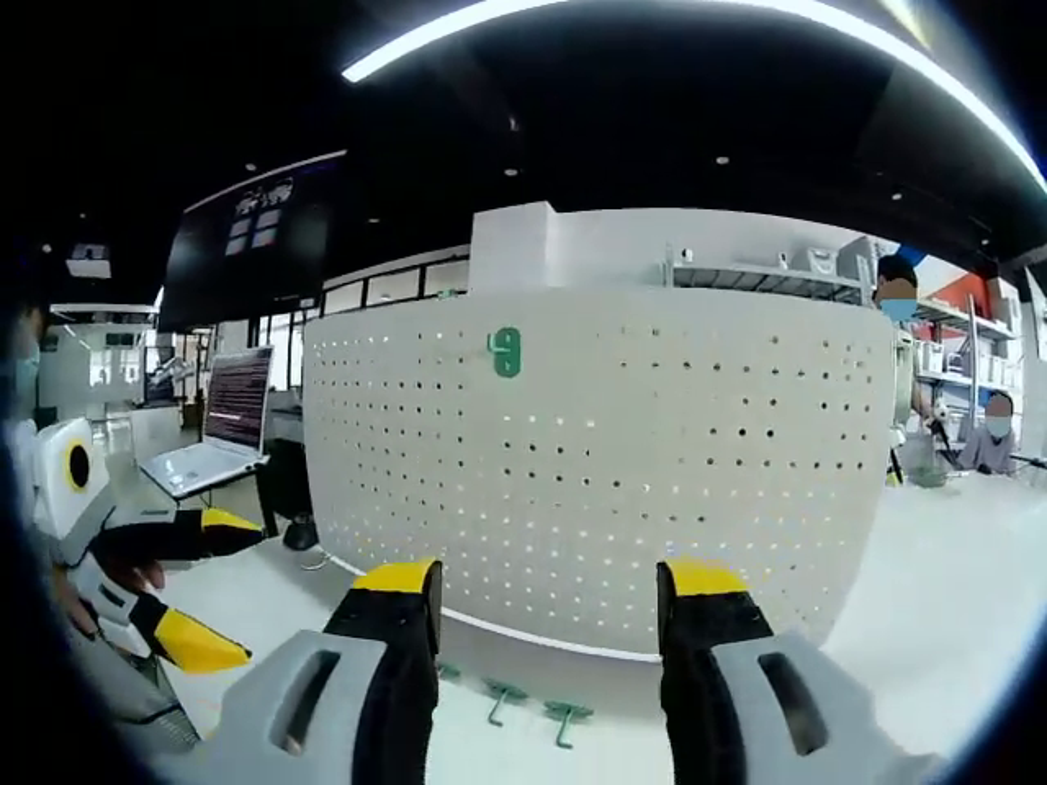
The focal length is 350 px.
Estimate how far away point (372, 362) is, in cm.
36.9
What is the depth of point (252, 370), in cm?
57.8
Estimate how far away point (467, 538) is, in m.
0.340
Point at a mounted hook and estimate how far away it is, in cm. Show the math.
Pixel: (506, 354)
Edge pixels: (503, 327), (503, 376)
Span in the image = 376 - 327 = 49 px
True span ≈ 4.5 cm
Depth = focal length * true span / span in the image = 350 * 4.5 / 49 = 32.1 cm
